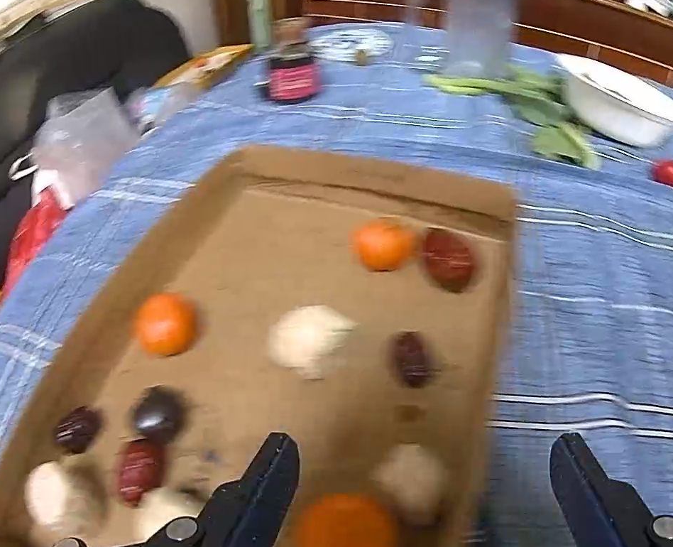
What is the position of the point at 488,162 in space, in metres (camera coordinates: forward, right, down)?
(0.313, 0.112, -0.087)

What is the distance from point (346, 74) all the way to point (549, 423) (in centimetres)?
44.1

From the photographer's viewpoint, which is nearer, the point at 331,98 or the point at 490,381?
the point at 490,381

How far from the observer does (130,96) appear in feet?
3.085

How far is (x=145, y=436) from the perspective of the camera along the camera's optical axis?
0.589ft

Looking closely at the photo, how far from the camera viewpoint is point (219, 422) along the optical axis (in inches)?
7.67

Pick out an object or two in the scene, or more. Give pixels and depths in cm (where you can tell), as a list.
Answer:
- glass jug (478, 23)
- big orange (346, 538): 13.0 cm
- shallow cardboard tray (286, 229): 28.8 cm
- dark jar (291, 76): 41.5 cm

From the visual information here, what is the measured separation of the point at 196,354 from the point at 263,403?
0.051m

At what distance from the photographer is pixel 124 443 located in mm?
191

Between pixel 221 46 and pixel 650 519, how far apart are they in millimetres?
1635

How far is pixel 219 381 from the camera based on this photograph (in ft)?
0.693

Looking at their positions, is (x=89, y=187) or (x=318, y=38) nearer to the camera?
(x=318, y=38)

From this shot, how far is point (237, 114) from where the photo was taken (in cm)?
41.6

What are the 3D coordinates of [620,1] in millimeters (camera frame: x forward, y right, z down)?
(671, 571, -630)

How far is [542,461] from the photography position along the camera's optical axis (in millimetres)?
166

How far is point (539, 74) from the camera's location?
0.424 meters

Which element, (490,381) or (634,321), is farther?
(634,321)

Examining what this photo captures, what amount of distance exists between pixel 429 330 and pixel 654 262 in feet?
0.578
